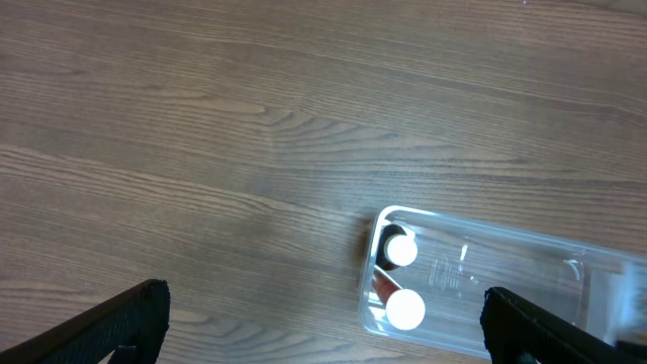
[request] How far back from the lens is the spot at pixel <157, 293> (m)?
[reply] 0.089 meters
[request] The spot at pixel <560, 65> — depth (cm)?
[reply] 47.7 centimeters
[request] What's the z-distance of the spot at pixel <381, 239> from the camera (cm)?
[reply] 34.7 centimeters
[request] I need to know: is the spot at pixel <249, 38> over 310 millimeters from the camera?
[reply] yes
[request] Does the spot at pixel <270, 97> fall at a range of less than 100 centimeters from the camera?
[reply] yes
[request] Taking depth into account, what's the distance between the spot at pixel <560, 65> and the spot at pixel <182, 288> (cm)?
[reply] 61.3 centimeters
